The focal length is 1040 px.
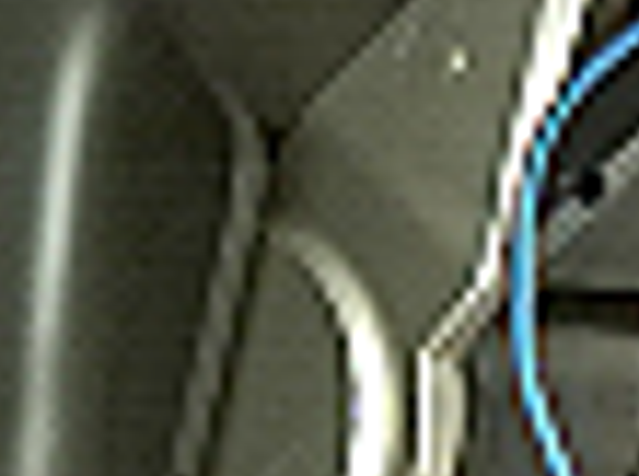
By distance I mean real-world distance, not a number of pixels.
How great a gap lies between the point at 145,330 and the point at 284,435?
5.0 centimetres

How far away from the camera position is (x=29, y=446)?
0.300 metres

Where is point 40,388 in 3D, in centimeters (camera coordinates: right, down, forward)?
(-8.2, 4.5, 30.0)

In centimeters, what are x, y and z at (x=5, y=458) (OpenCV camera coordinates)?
(-9.2, 6.5, 29.6)

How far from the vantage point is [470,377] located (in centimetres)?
28.8

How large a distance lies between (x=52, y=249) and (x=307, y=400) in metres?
0.085

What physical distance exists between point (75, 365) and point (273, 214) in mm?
73

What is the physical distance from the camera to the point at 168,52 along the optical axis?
0.304 meters

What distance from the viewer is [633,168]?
0.269m

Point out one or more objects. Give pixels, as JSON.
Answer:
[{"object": "blue cable", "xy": [528, 319]}]

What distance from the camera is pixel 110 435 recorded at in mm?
305

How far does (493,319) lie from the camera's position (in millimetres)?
281

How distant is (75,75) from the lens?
0.979ft

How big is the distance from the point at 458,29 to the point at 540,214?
0.173 feet

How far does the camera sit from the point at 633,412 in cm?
37.3
